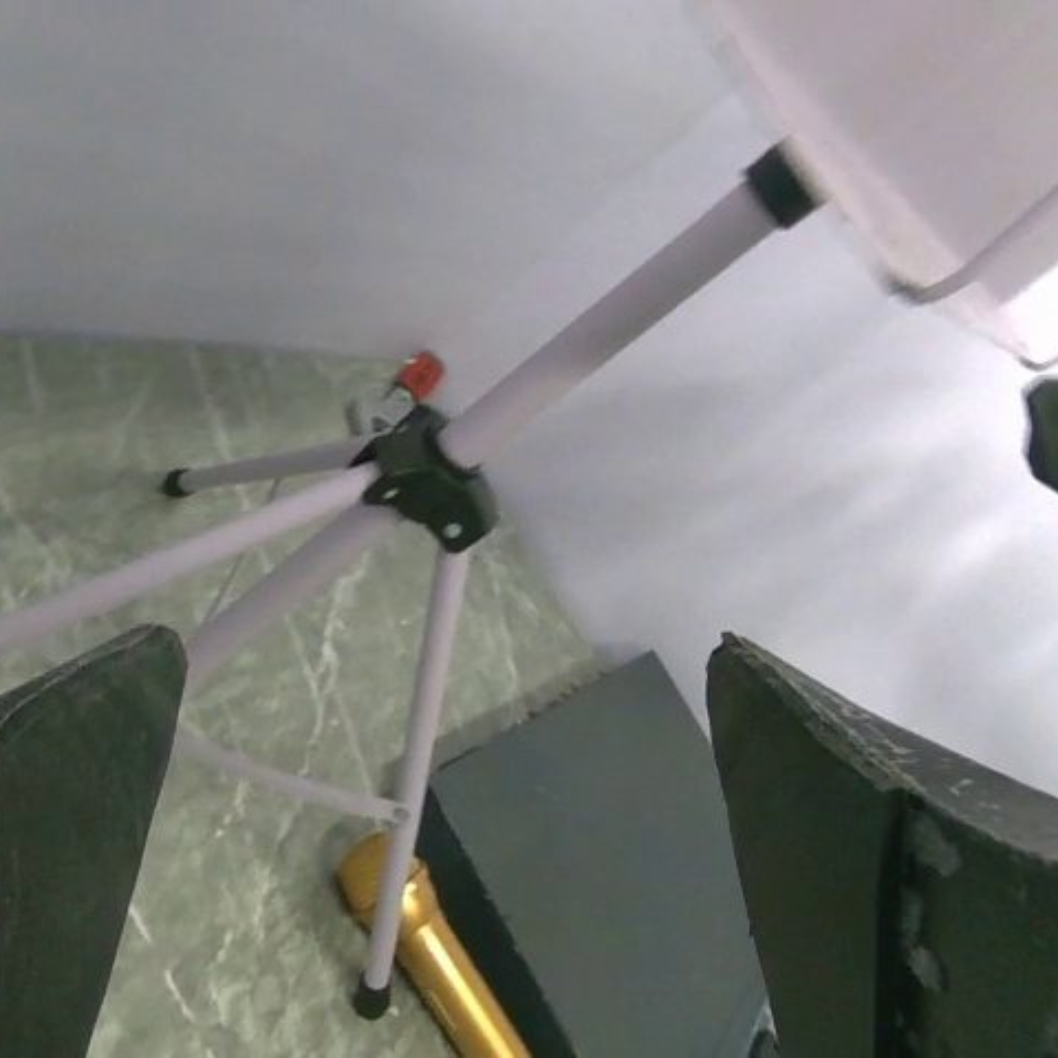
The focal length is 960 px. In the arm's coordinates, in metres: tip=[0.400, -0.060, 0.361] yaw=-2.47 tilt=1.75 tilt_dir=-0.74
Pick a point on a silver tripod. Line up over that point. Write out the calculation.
Silver tripod: pixel (408, 472)
Going straight down, the gripper lands: left of the picture
Gap right in the picture ~ 0.046 m
Gap up in the picture ~ 0.187 m
Picture right, in the arm's axes = (cos(yaw), sin(yaw)) = (cos(-2.47), sin(-2.47)) = (-0.783, -0.622)
Picture up, in the arm's axes = (-sin(yaw), cos(yaw)) = (0.622, -0.783)
Move = gap right * picture right + gap up * picture up = 0.046 * (-0.783, -0.622) + 0.187 * (0.622, -0.783) = (0.080, -0.175) m
Target = tip + move = (0.400, -0.060) + (0.080, -0.175) = (0.480, -0.235) m
Length of the move = sqrt(0.080**2 + (-0.175)**2) = 0.192 m
Lined up before the move (within 0.02 m)? 0.192 >= 0.02, so no
